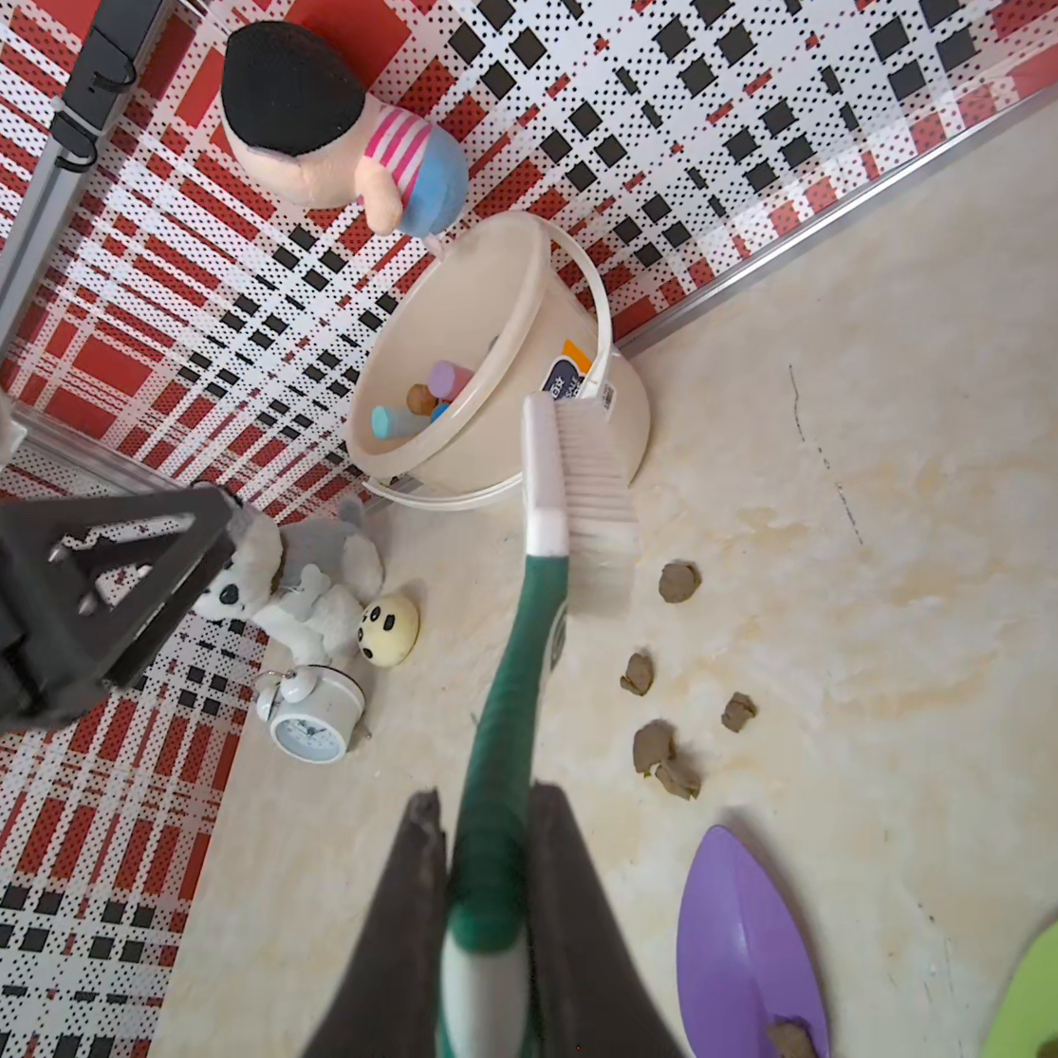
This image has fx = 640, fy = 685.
Operator: Which side should I shove the clock from, left or right, so it slides out of the frame across the closer side edge?
Robot: Right
Operator: In the picture, is moving to the clock from the centre a move towards or away from the right edge?
Robot: Away from
